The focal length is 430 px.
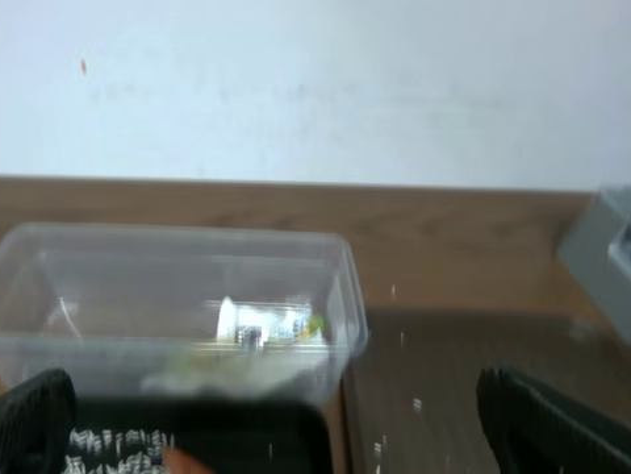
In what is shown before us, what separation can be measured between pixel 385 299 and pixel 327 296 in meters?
0.09

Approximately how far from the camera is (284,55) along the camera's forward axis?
0.54 meters

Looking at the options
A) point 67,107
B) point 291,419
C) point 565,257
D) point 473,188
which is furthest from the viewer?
point 473,188

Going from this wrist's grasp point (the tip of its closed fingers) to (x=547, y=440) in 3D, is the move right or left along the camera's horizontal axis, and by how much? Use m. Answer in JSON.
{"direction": "right", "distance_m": 0.049}

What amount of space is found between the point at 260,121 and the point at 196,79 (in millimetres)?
102

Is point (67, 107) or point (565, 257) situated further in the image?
point (565, 257)

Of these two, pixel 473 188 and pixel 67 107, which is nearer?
pixel 67 107

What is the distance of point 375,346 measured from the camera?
44.4 cm

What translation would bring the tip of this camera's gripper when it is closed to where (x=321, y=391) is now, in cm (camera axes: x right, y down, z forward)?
(1.4, 10.1, 28.1)

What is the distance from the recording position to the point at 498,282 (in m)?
0.55

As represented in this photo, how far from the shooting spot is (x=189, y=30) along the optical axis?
0.50 m

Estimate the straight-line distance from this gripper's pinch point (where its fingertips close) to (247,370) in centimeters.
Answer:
25.7

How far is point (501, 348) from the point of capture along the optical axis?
0.47 m

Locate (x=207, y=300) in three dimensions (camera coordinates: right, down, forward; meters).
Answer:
(-0.118, 0.069, 0.454)

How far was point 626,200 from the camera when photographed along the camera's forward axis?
1.857 ft

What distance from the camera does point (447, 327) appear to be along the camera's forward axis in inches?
18.79

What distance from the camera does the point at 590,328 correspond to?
49.9 cm

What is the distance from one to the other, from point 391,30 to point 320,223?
0.843ft

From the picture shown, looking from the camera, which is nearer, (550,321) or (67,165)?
(550,321)

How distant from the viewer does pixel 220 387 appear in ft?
1.16

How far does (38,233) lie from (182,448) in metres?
0.24

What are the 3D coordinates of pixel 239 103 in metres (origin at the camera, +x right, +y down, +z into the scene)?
(-0.103, -0.180, 0.570)

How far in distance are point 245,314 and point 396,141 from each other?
350 mm

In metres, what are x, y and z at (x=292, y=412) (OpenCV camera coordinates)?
(-0.020, 0.143, 0.346)

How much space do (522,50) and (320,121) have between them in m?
0.27

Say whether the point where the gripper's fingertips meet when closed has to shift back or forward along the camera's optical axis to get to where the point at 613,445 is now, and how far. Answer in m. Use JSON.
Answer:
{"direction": "back", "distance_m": 0.030}

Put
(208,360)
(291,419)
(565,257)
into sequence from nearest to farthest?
(208,360) → (291,419) → (565,257)
